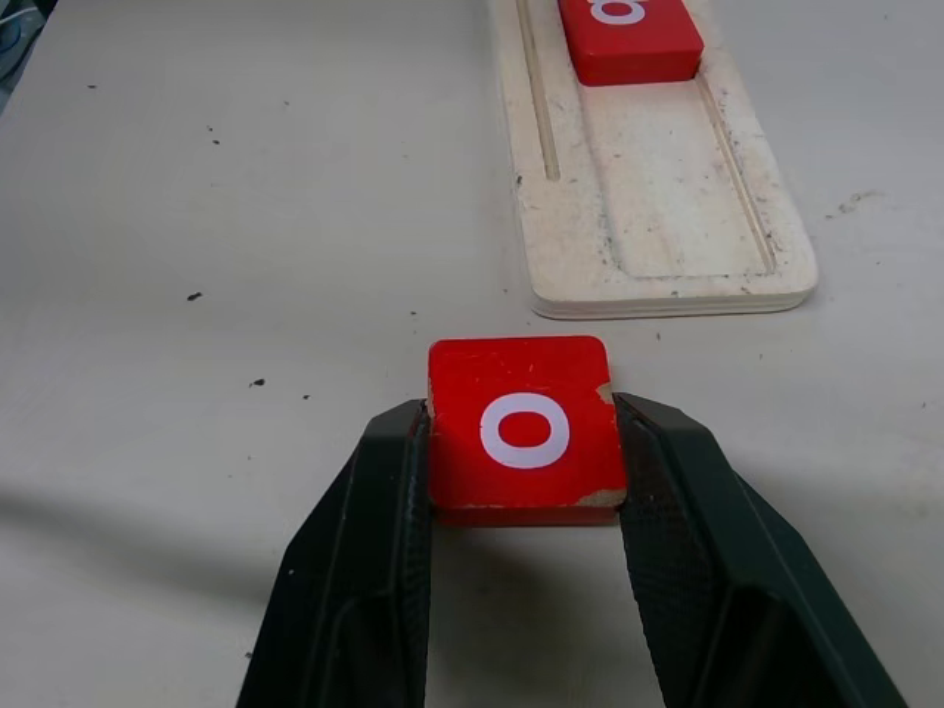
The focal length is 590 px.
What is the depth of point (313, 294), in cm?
11.4
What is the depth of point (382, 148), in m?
0.13
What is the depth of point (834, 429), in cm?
10.2
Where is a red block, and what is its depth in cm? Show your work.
Position in the image: (525, 450)
Opposite edges: (523, 338), (529, 524)
Apparent size = sqrt((529 - 523)**2 + (524 - 338)**2) = 186 px
Physical size ~ 3.0 cm
Depth = focal length * physical size / apparent size = 590 * 3.0 / 186 = 9.5 cm
